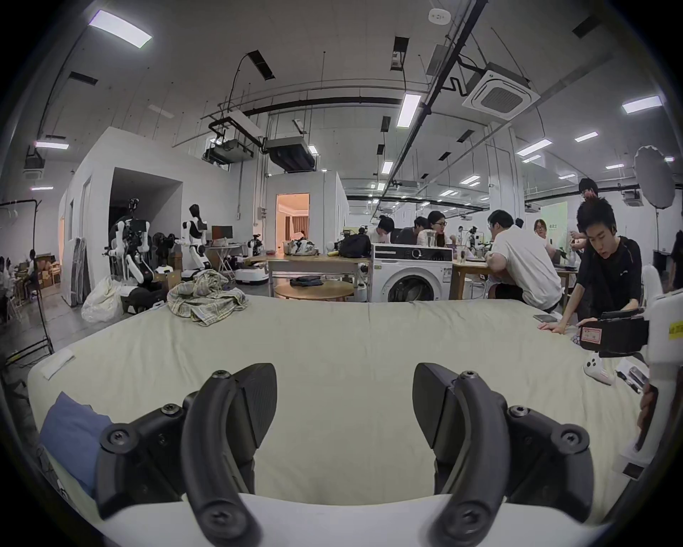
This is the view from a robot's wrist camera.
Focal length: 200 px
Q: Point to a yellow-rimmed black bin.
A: I can't see the yellow-rimmed black bin here.
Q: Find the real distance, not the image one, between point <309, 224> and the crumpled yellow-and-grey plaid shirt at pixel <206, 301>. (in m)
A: Close to 5.78 m.
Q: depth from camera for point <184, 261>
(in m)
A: It's roughly 3.81 m from the lens.
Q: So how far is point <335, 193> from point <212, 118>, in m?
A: Approximately 4.24 m.
